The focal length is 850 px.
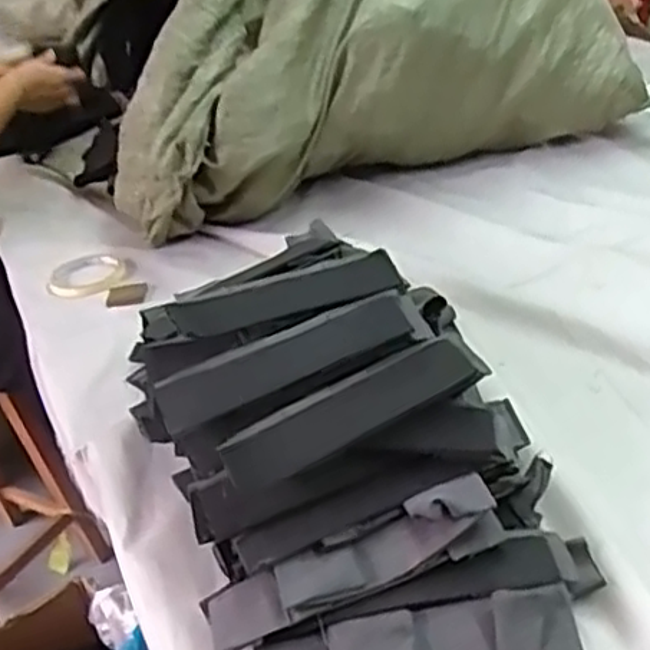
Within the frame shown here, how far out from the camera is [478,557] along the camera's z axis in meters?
0.54

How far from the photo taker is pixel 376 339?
596 millimetres

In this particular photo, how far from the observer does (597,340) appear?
782 mm

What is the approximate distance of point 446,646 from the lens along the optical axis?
51.6cm

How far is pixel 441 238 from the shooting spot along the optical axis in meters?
1.00

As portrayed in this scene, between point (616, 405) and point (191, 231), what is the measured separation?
1.953 feet

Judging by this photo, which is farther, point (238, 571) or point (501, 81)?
point (501, 81)

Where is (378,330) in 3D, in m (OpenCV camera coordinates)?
(0.038, 0.004, 0.599)

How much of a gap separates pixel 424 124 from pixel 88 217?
0.50 meters

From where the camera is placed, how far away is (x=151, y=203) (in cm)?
102.9

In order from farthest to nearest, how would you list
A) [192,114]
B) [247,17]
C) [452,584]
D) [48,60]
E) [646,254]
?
1. [48,60]
2. [247,17]
3. [192,114]
4. [646,254]
5. [452,584]

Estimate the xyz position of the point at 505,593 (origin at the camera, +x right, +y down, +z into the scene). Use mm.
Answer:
(111, 165, 518)

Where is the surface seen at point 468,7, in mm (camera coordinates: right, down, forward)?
(181, -399, 1055)

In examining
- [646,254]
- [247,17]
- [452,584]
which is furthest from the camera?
[247,17]

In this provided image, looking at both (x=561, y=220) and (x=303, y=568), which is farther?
(x=561, y=220)

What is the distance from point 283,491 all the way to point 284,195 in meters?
0.60

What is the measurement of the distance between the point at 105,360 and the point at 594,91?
74.0 centimetres

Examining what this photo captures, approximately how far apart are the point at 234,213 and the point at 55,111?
47.4 centimetres

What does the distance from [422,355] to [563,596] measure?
182mm

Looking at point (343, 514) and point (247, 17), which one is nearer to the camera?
point (343, 514)

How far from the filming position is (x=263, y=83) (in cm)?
100.8

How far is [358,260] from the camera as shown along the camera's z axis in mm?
673

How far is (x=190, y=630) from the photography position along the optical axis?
57.3cm
